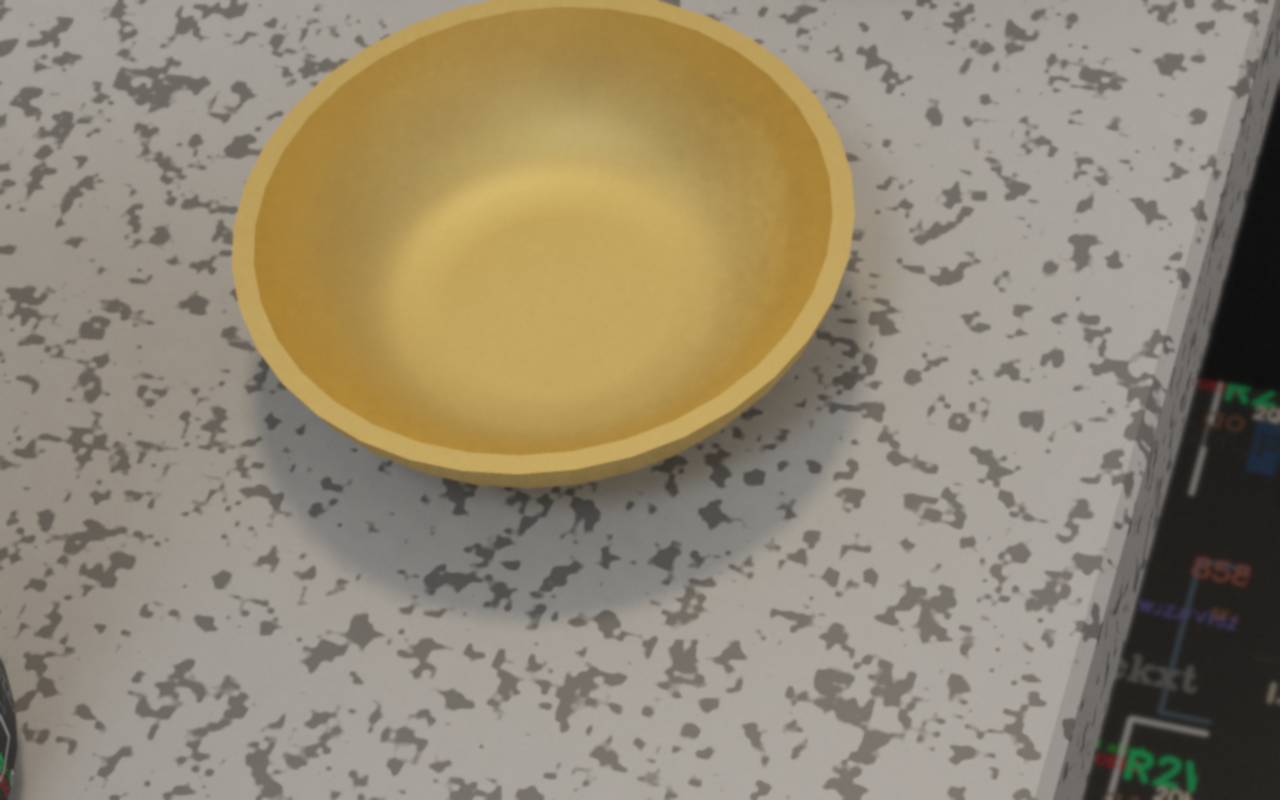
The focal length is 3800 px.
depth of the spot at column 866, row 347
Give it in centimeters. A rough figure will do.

53 centimeters

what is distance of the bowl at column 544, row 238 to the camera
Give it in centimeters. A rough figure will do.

54 centimeters

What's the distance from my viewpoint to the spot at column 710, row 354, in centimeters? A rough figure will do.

52 centimeters

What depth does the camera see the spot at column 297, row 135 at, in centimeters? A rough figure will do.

53 centimeters

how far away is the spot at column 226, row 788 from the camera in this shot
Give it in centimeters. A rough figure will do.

49 centimeters

